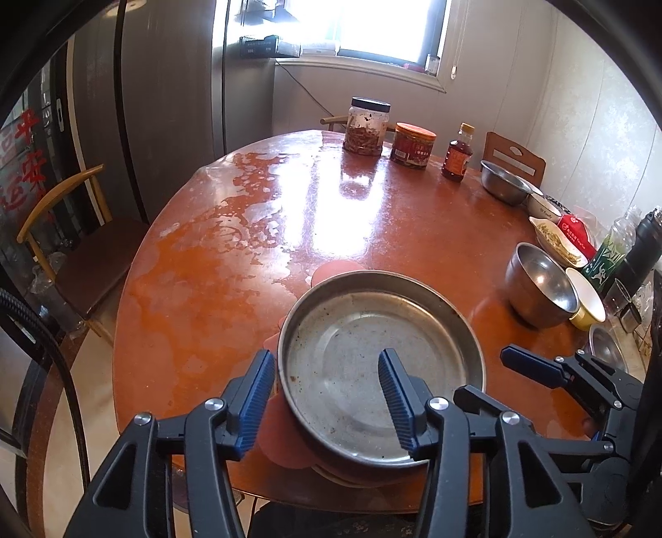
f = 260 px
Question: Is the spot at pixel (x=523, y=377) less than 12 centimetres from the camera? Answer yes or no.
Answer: no

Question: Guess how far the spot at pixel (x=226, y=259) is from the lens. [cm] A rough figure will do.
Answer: That's 26 centimetres.

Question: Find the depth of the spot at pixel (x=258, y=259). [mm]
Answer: It's about 263 millimetres away.

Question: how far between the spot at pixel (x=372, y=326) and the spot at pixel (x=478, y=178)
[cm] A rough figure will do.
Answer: The distance is about 69 centimetres.

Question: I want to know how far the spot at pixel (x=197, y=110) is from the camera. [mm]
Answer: 613 millimetres from the camera.

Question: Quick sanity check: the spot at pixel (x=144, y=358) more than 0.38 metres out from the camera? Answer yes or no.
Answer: no

